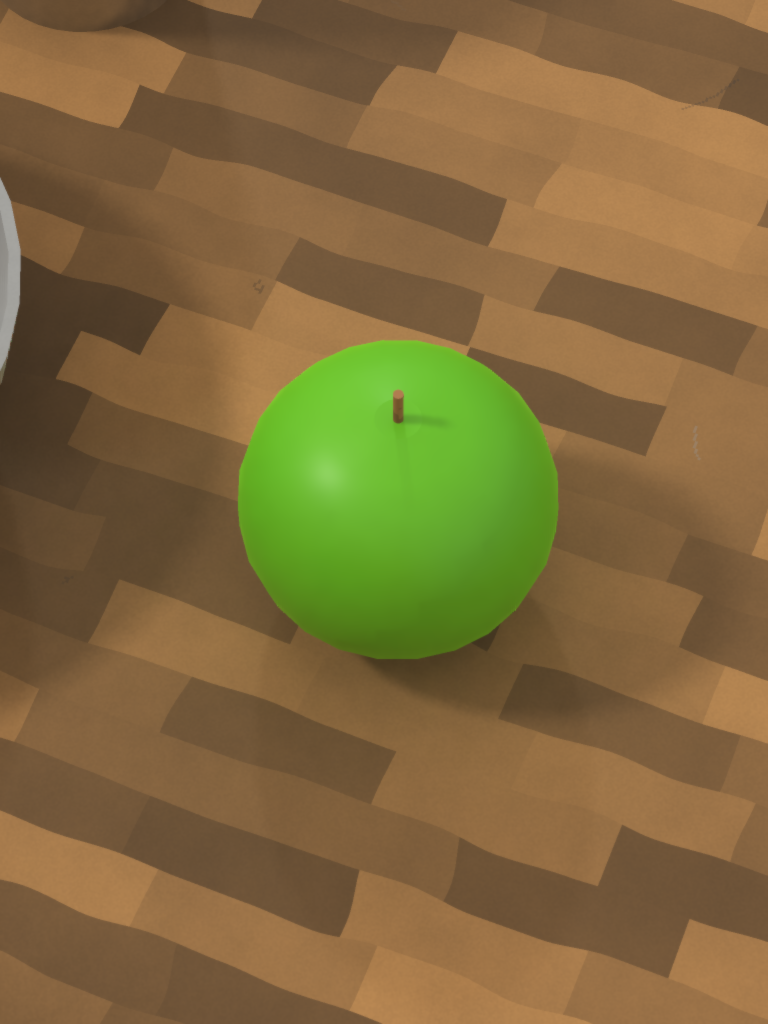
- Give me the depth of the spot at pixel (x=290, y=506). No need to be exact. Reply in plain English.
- Close to 25in.
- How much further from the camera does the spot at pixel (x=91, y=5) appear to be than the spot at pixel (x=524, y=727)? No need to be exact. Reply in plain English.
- Depth difference is 4in.
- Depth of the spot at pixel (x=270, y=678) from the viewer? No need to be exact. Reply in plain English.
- Close to 27in.
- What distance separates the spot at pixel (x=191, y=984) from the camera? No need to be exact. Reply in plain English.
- I'd say 25in.
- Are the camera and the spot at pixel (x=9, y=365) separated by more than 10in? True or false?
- True
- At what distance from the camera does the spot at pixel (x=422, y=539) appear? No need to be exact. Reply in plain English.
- I'd say 24in.
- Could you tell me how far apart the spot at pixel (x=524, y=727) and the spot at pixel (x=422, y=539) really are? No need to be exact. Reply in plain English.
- It comes to 3in.
